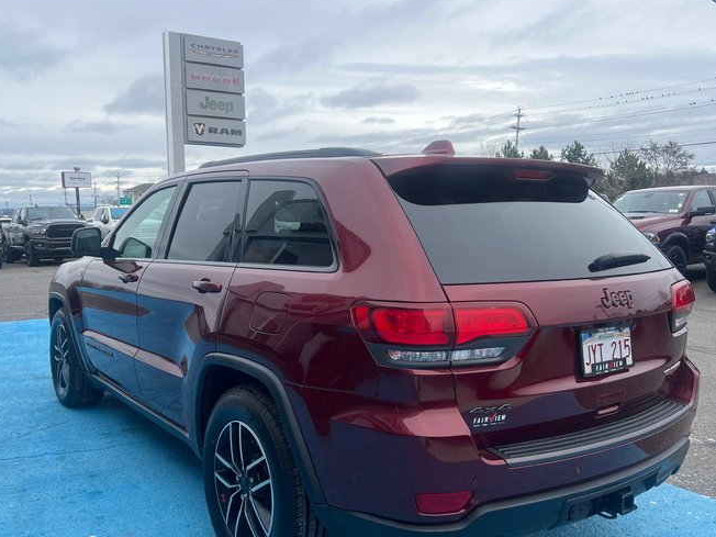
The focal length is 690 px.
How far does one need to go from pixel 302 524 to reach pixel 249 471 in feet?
1.24

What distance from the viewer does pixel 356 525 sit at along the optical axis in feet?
7.93

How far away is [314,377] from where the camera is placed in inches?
96.8

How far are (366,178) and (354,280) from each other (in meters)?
0.44

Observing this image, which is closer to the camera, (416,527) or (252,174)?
(416,527)

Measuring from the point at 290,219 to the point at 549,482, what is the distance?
1.44 metres

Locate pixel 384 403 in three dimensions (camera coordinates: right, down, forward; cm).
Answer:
(9, 45, 229)

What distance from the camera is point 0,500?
12.0ft

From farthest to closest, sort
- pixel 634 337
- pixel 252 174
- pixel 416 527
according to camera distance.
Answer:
pixel 252 174, pixel 634 337, pixel 416 527

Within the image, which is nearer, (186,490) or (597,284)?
(597,284)

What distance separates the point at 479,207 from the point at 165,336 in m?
1.81

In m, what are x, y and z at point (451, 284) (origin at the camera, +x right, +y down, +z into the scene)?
(0.32, 0.06, 2.36)

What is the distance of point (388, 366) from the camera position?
228 centimetres

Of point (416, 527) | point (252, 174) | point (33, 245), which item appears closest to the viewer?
point (416, 527)

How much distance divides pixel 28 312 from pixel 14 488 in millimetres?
7347

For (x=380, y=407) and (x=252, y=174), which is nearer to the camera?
(x=380, y=407)

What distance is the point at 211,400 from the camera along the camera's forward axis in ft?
10.6

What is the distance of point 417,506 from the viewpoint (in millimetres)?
2274

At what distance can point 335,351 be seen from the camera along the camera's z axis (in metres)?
2.40

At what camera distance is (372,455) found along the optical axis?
232 cm

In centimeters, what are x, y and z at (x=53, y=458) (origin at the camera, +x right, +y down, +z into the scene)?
(-193, 120, 429)

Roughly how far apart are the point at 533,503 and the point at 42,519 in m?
2.51

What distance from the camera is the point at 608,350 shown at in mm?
2641
